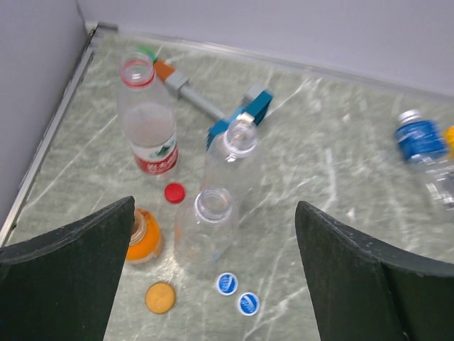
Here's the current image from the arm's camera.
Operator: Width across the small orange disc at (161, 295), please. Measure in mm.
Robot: 39 millimeters.
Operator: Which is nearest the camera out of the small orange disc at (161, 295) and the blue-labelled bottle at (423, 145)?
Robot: The small orange disc.
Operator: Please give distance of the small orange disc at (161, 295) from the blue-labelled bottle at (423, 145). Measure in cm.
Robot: 49.5 centimeters.
